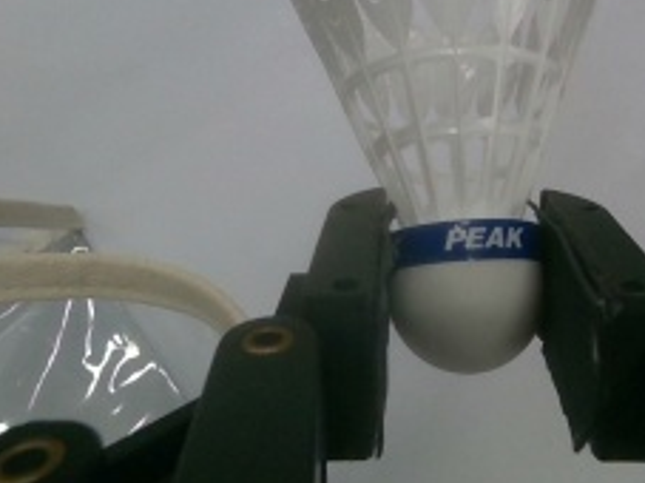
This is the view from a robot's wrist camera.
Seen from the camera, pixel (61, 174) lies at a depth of 12 inches.
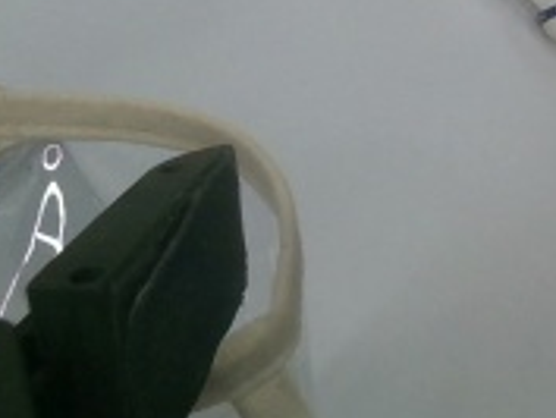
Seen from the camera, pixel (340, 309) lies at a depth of 12 inches.
